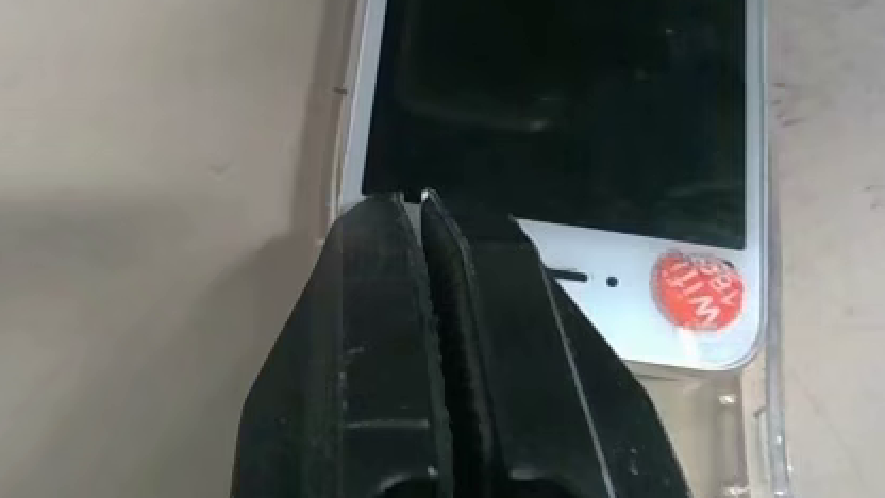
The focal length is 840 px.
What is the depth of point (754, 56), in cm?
11.1
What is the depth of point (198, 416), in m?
0.097
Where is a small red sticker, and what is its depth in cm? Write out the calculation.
Position in the image: (696, 292)
Edges: (654, 291), (745, 291)
Size in pixels = 745 - 654 = 91 px
Real size ≈ 1.1 cm
Depth = focal length · real size / size in pixels = 840 · 1.1 / 91 = 10.2 cm
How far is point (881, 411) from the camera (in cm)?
10.4
